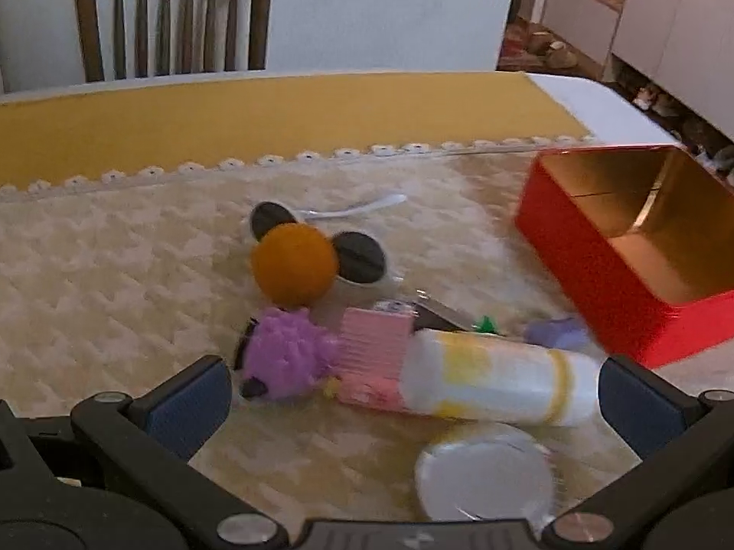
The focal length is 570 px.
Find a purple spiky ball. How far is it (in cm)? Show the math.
Pixel: (285, 353)
Endpoints: (250, 335), (325, 377)
Size in pixels = √((325 - 250)² + (377 - 335)²) = 86 px
Physical size ≈ 4.6 cm
Distance from the camera = focal length × physical size / size in pixels = 570 × 4.6 / 86 = 30.5 cm
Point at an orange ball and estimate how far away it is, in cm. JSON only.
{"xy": [293, 265], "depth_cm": 34.0}
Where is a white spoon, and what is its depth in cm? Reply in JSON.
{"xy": [348, 212], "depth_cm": 44.5}
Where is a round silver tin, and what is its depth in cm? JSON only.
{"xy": [487, 479], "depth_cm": 26.2}
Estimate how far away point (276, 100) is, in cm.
57.2
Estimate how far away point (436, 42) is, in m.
1.44
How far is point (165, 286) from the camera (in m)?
0.36
